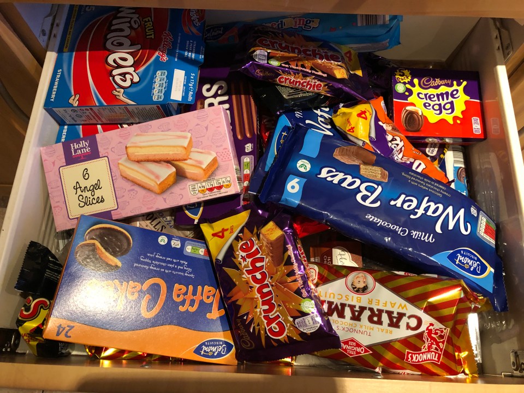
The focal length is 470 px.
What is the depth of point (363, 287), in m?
0.419
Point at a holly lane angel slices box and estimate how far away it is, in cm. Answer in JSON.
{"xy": [142, 168], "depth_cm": 42.9}
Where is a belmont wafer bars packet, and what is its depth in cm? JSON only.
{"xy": [388, 208], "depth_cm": 41.3}
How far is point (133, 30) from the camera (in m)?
0.451
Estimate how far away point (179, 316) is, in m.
0.405
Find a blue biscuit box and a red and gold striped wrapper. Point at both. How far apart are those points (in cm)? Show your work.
Blue biscuit box: at (140, 294), depth ≈ 40.1 cm
Red and gold striped wrapper: at (394, 319), depth ≈ 41.0 cm
Difference across the image ≈ 22.0 cm
Depth difference = 41.0 - 40.1 = 0.9 cm
Total distance = sqrt(difference across the image^2 + depth difference^2) = sqrt(22.0^2 + 0.9^2) = 22.0 cm
